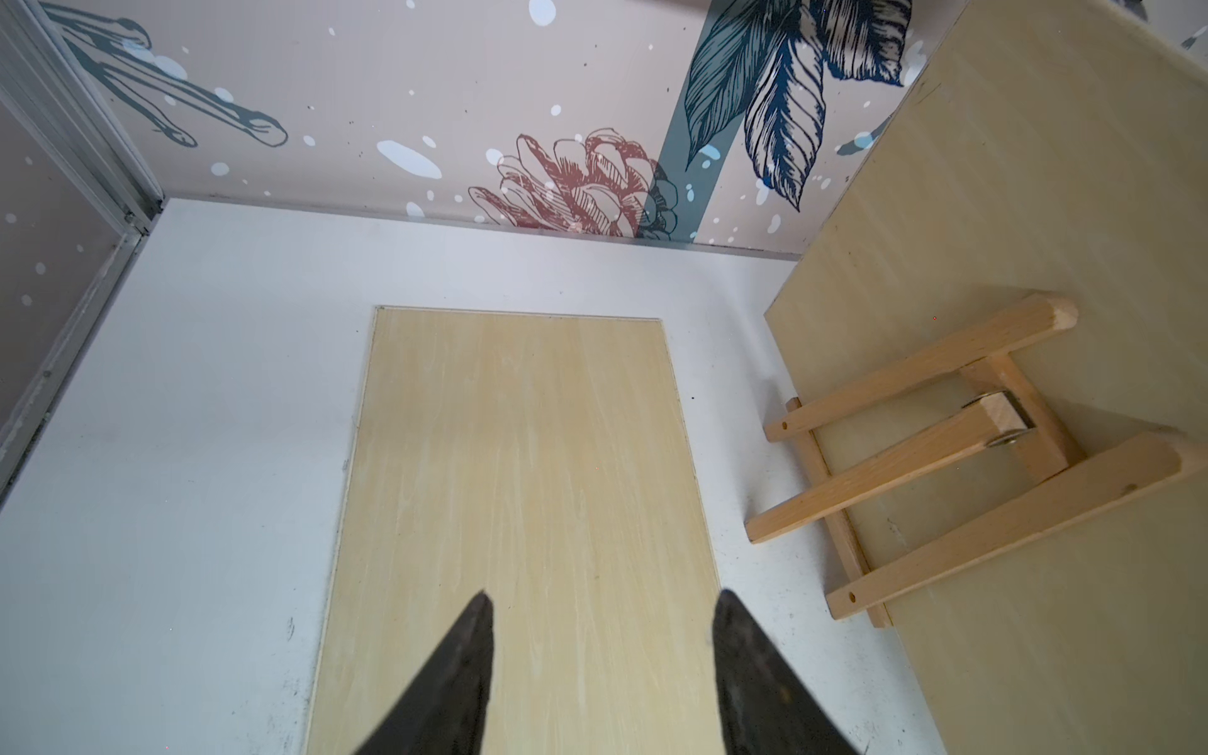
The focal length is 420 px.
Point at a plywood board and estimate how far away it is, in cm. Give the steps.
Position in the image: (522, 486)
Edge pixels: (341, 532), (705, 529)
Span in the image = sqrt((705 - 341)^2 + (532 - 529)^2) = 364 px
Physical span ≈ 29.0 cm
Depth = focal length * physical span / span in the image = 420 * 29.0 / 364 = 33.5 cm
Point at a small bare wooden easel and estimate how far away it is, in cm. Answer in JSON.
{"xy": [1084, 486], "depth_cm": 19.3}
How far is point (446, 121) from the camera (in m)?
0.436
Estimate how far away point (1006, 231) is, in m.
0.225
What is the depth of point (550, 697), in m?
0.287
